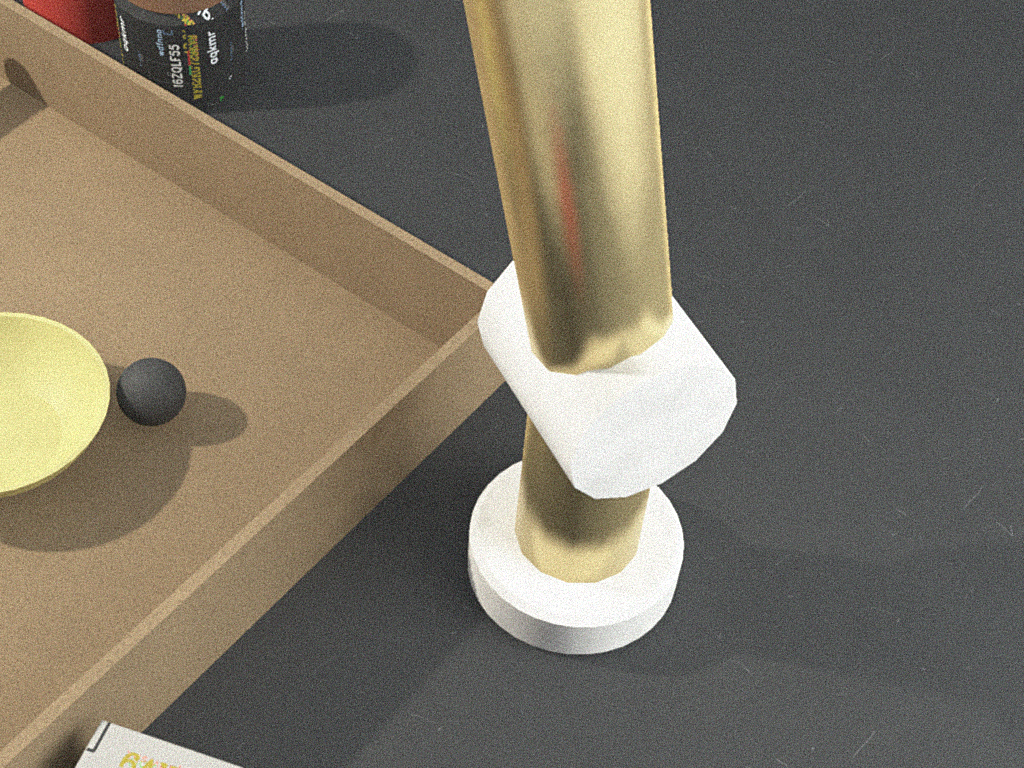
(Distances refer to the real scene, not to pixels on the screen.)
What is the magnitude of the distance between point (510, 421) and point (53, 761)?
1.113 feet

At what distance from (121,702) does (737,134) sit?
608mm

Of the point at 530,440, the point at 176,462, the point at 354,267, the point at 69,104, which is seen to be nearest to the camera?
the point at 530,440

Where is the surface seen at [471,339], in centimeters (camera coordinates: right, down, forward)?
(-2.3, -2.5, 94.2)

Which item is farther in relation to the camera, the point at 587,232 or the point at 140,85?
the point at 140,85

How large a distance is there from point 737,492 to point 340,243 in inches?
11.26

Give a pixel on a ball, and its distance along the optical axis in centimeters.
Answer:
(151,391), 94.5 centimeters

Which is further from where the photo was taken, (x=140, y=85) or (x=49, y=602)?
(x=140, y=85)

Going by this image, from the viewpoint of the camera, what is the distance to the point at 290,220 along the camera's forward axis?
1046 millimetres

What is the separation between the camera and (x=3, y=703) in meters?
0.850

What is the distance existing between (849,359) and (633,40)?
488 mm

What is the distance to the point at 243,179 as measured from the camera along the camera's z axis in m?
1.051

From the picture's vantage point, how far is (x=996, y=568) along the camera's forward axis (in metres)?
0.949

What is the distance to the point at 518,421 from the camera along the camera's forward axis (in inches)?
39.25

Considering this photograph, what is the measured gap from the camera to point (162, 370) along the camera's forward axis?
951 mm

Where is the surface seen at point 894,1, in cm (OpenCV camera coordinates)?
(29.8, -29.8, 129.7)

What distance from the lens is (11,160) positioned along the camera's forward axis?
3.647 feet

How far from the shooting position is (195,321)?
40.49 inches
